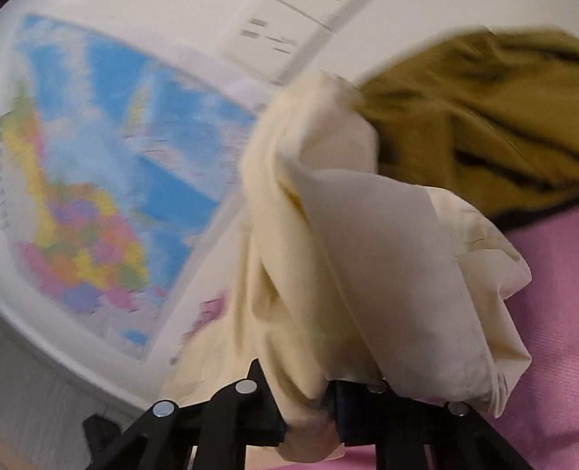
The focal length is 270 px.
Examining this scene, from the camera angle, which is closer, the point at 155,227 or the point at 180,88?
the point at 180,88

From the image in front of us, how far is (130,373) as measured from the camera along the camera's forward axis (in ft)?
2.84

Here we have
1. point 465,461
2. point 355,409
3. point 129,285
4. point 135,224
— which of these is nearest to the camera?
point 465,461

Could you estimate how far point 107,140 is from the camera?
31.7 centimetres

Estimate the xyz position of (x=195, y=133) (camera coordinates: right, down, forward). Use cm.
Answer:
(-12.3, -13.5, 31.8)

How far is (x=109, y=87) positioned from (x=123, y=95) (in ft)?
0.10

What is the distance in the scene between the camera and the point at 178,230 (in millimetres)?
414

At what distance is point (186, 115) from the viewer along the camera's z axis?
11.93 inches

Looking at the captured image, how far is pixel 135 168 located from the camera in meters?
0.35

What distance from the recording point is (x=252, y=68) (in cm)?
26.7

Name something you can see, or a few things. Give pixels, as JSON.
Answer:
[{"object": "olive garment", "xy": [501, 112]}]

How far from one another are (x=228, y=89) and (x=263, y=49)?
64 mm

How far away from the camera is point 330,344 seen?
0.07 metres

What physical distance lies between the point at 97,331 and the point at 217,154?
762mm

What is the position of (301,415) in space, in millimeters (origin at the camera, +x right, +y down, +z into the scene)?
(3, 51, 64)

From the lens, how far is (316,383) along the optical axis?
0.07 m

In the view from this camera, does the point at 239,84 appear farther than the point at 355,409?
Yes

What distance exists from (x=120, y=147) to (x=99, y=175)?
0.07 m
